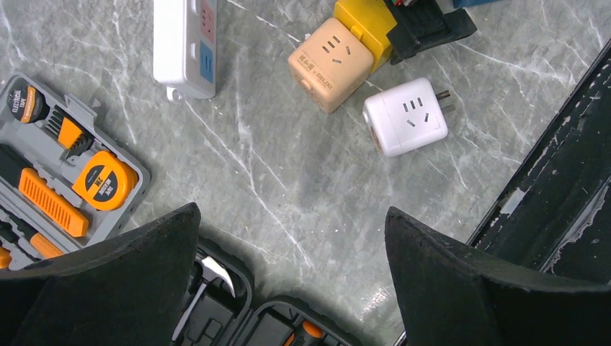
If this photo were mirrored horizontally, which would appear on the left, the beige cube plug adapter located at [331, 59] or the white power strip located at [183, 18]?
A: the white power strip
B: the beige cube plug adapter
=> B
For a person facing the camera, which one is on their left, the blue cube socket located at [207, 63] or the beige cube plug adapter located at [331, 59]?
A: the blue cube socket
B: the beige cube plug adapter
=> B
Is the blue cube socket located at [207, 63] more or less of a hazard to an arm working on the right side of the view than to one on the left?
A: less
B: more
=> A
